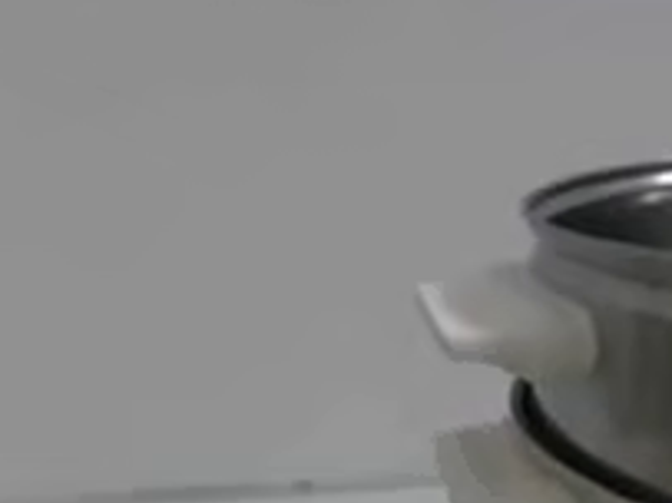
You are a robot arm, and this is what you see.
Input: Report the depth value at the spot at pixel (x=438, y=256).
Output: Roughly 673 mm from the viewpoint.
Input: Range to the spot at pixel (x=501, y=233)?
Output: Somewhere near 674 mm.
Input: Quick check: how far is the spot at pixel (x=246, y=18) from the spot at pixel (x=501, y=233)?
Output: They're about 196 mm apart.
